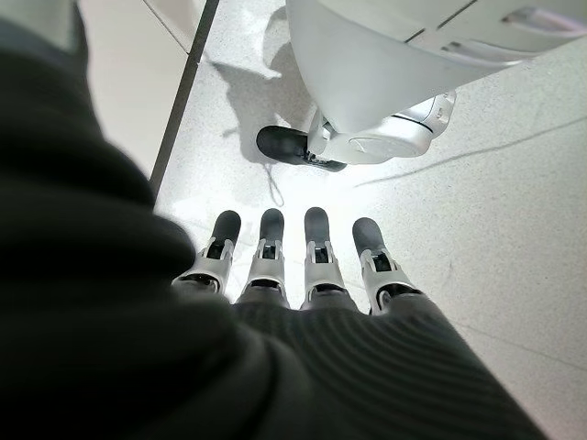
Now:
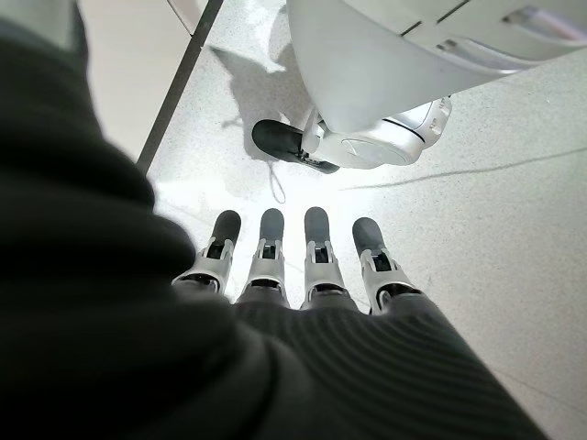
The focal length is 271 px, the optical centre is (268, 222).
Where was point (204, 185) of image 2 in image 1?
[215, 197]
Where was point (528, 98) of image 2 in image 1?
[529, 72]
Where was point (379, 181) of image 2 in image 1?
[387, 173]
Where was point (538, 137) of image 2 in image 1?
[544, 110]
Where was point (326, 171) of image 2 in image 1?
[333, 170]
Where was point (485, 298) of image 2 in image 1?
[509, 278]
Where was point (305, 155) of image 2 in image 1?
[312, 156]
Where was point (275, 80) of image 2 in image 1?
[273, 86]
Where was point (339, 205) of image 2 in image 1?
[350, 202]
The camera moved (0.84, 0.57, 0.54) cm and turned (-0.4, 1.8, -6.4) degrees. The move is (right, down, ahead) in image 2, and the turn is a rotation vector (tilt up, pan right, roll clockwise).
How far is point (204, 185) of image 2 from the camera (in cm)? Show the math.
In image 1: (215, 197)
Lens distortion: small
Without the rotation = (215, 197) rotated by (0.4, -1.8, 6.4) degrees = (209, 189)
Parallax in x = 209 - 204 = 5 px, too small to triangulate
Depth by eye ≈ 50.8 cm
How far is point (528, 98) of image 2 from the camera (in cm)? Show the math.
In image 1: (529, 72)
Lens distortion: too large to triangulate
Depth by eye ≈ 47.6 cm
